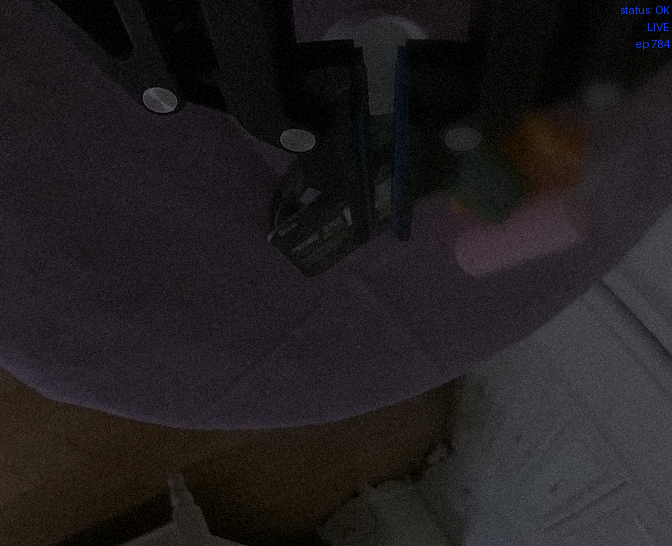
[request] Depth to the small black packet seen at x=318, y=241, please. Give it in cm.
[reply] 17.7 centimeters.
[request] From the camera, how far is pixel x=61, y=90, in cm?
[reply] 10.5 centimeters.
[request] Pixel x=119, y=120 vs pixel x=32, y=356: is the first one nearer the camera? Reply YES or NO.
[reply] YES.
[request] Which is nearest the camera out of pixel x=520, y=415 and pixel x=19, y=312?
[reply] Pixel x=19, y=312.
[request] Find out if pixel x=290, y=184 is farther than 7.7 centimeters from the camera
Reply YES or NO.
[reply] YES.
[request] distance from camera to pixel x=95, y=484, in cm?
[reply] 116.2 centimeters.
